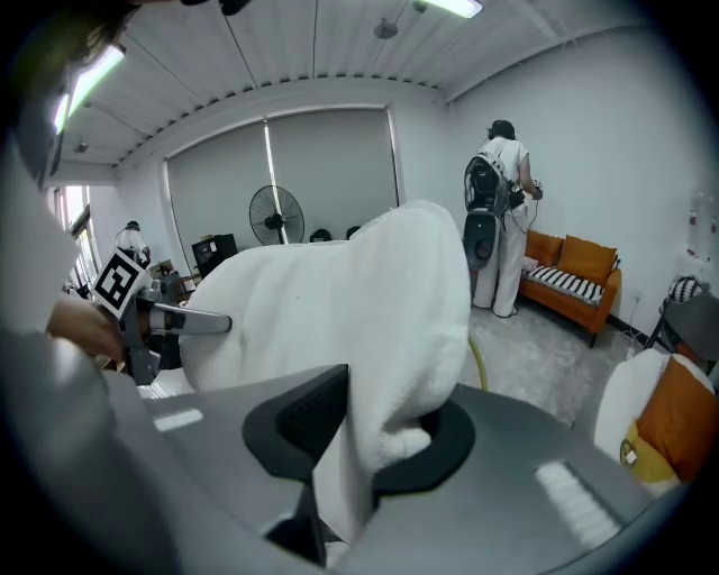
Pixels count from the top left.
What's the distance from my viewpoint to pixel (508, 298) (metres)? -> 1.22 m
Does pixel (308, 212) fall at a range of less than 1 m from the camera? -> no
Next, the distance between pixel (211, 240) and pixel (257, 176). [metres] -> 1.10 m
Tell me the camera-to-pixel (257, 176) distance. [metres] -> 1.91 m
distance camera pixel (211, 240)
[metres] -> 1.55 m
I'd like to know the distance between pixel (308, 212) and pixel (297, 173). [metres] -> 0.58 m
